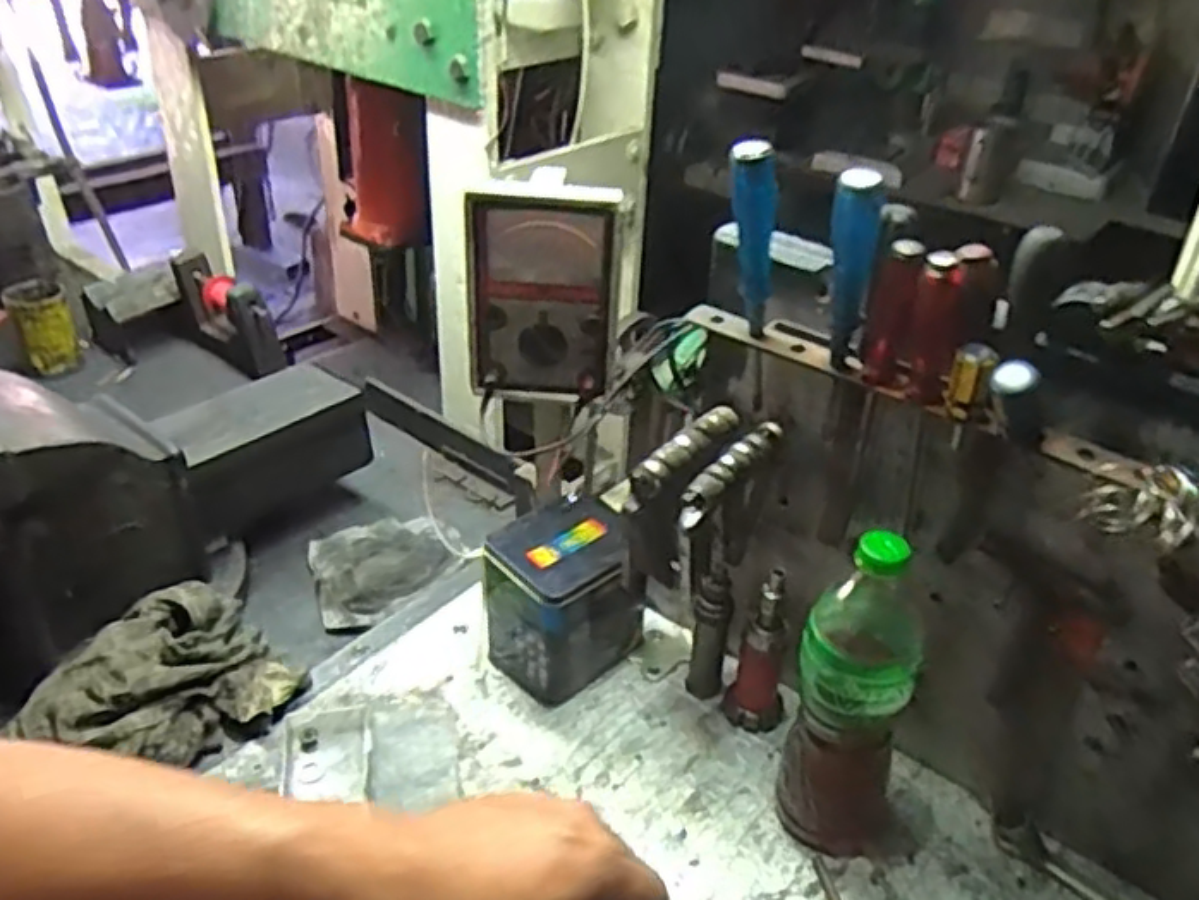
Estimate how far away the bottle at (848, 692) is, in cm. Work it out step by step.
Edge pixels: (889, 530), (819, 852)
True size: about 23.3 cm
Size in pixels = sqrt((889 - 819)^2 + (852 - 530)^2) = 330 px
Focal length: about 960 px
Depth = focal length * true size / size in pixels = 960 * 23.3 / 330 = 67.8 cm
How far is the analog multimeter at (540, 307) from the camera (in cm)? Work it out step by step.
Edge pixels: (540, 198), (540, 393)
True size: about 15.6 cm
Size in pixels = 393 - 198 = 195 px
Depth = focal length * true size / size in pixels = 960 * 15.6 / 195 = 76.8 cm
